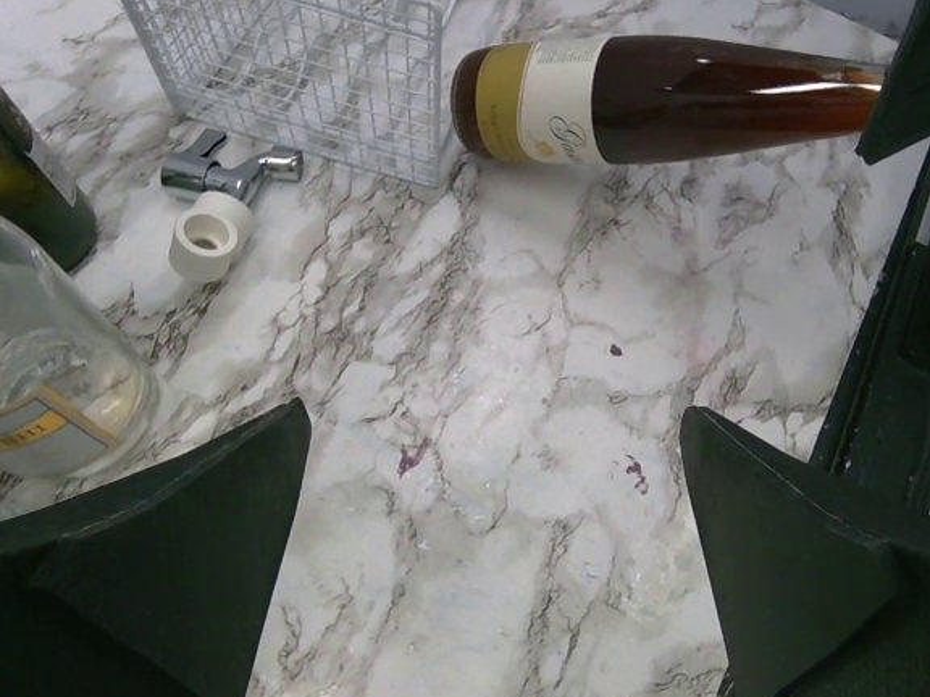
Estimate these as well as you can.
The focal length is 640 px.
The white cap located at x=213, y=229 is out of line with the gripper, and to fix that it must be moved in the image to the right.
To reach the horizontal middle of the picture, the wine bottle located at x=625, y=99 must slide left.
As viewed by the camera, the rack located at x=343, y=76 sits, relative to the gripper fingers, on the left.
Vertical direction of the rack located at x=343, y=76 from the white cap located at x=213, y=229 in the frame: up
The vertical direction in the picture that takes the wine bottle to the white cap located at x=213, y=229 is down.
